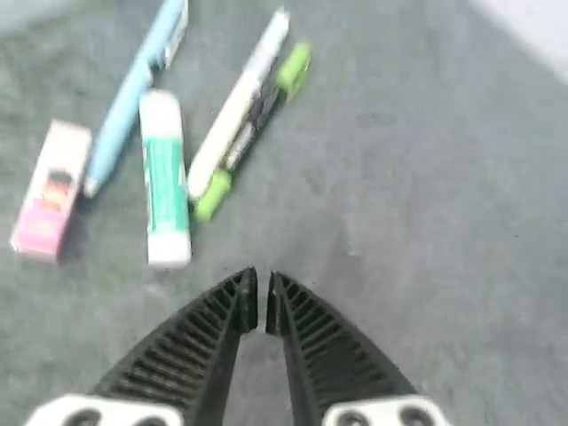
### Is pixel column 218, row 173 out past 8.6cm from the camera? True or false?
true

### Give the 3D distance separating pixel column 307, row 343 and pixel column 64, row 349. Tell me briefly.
Pixel column 64, row 349 lies at a distance from pixel column 307, row 343 of about 12.3cm.

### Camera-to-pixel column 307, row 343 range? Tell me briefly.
The depth of pixel column 307, row 343 is 9.8cm.

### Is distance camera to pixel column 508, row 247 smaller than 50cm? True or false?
true

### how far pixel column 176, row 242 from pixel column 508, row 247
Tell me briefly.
distance from pixel column 176, row 242 to pixel column 508, row 247 is roughly 23.6cm

